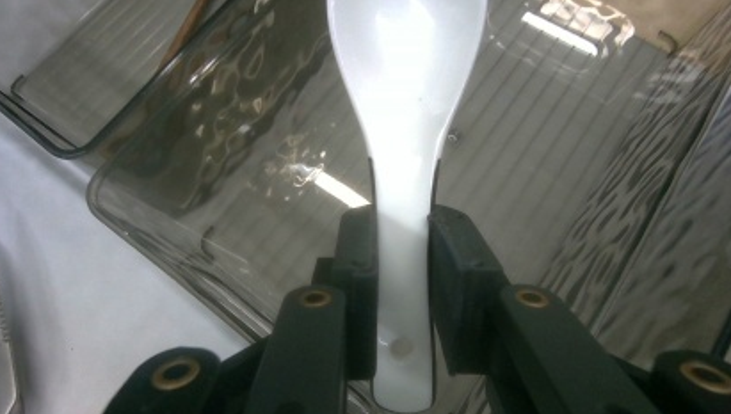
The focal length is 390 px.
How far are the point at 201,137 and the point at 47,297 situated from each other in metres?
0.120

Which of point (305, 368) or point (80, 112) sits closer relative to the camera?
point (305, 368)

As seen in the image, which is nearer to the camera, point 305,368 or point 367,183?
point 305,368

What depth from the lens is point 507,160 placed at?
0.205 metres

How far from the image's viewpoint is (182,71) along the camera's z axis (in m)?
0.145

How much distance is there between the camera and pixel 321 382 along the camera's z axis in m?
0.050

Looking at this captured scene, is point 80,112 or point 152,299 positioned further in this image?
point 80,112

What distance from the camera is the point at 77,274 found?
0.199 m

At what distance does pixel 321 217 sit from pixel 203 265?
0.060 metres

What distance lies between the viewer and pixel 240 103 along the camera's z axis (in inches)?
7.23

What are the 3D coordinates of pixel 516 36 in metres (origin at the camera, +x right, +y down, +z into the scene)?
(0.090, -0.102, 0.229)

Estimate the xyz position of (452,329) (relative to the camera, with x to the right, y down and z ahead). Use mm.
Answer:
(17, 24, 76)

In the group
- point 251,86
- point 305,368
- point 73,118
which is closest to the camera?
point 305,368

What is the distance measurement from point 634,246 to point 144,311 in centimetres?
20.9

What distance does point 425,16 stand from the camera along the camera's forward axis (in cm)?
8.4

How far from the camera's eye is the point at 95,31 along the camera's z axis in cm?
24.7

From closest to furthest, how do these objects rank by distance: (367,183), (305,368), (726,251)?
(305,368) < (726,251) < (367,183)

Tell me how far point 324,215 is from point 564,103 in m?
0.146

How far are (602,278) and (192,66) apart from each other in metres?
0.162

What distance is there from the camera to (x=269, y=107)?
20.6 cm

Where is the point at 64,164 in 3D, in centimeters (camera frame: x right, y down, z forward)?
(-17.2, -2.4, 22.0)

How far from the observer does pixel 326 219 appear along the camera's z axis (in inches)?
7.85
